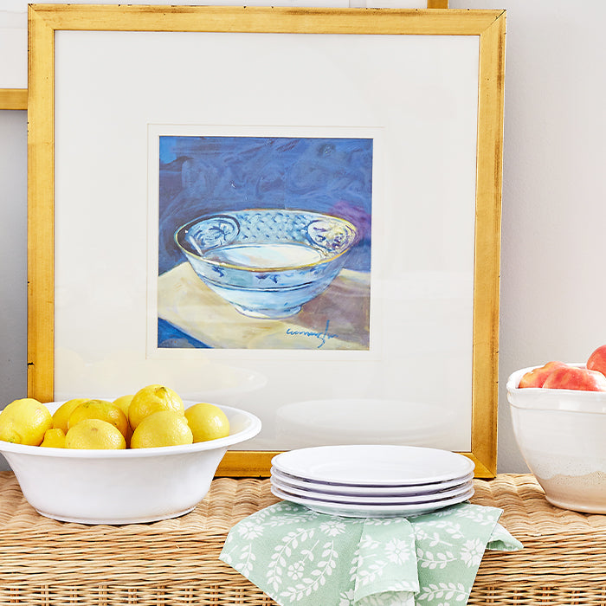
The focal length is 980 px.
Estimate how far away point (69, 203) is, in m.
1.481
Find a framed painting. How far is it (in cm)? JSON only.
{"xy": [270, 219], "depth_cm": 148.7}
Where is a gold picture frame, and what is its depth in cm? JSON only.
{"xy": [267, 25], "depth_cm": 147.0}
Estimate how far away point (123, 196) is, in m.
1.485
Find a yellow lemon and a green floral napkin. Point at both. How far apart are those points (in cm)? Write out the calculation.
Yellow lemon: at (162, 430), depth ≈ 124.3 cm
Green floral napkin: at (365, 556), depth ≈ 117.8 cm
Gap in the image plane ≈ 29.0 cm
Depth gap = 124.3 - 117.8 = 6.5 cm
Distance = √(gap in the image plane² + depth gap²) = √(29.0² + 6.5²) = 29.7 cm
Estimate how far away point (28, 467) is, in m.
1.243
